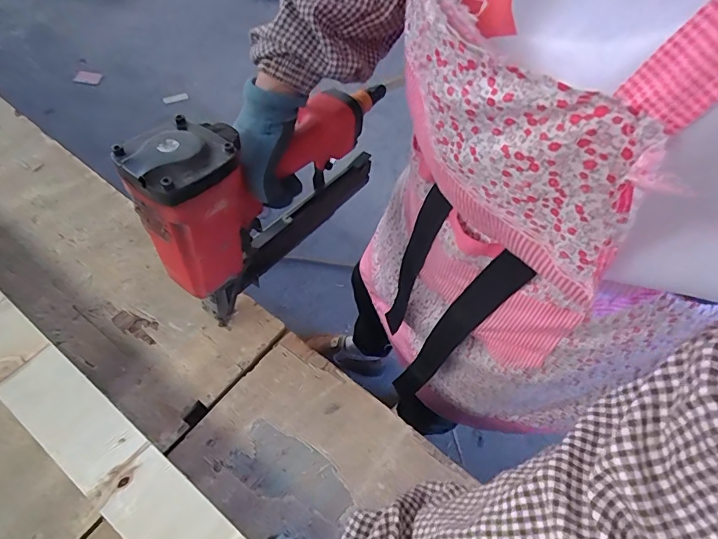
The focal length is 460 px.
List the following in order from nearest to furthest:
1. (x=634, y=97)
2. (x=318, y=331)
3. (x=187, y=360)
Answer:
1. (x=634, y=97)
2. (x=187, y=360)
3. (x=318, y=331)

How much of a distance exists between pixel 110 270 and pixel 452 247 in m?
0.41

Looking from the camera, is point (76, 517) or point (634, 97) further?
point (76, 517)

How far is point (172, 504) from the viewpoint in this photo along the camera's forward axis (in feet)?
1.24

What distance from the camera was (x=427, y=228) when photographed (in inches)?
17.12

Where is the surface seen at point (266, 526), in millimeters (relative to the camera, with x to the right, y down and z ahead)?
(-88, 242, 427)

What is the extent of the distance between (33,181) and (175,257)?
1.246 feet

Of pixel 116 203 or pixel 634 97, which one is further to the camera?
pixel 116 203

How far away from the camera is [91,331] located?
0.51 m

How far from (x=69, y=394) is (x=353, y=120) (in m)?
0.39

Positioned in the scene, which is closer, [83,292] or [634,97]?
[634,97]

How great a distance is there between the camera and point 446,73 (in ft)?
0.72

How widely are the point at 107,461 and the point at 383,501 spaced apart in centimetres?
25.7

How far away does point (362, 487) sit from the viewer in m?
0.45

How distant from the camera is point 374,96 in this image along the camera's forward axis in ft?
1.79

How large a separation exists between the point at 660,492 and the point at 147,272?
529 mm

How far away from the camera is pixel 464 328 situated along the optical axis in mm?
441

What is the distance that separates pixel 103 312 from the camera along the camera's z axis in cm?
51.8

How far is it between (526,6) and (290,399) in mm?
413

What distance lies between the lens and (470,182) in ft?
0.82

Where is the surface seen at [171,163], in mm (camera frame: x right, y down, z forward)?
(-138, -78, 331)

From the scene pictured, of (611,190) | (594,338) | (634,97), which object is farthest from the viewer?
(594,338)

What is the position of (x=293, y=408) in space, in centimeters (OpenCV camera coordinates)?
(-7.1, 15.0, 48.8)
